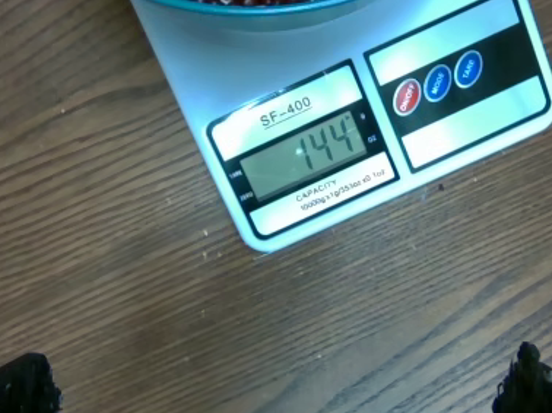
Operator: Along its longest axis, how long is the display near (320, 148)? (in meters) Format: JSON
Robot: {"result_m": 0.052}
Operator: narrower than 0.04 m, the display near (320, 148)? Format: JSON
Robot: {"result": true}
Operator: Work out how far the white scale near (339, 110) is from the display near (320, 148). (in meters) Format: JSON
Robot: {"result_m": 0.018}
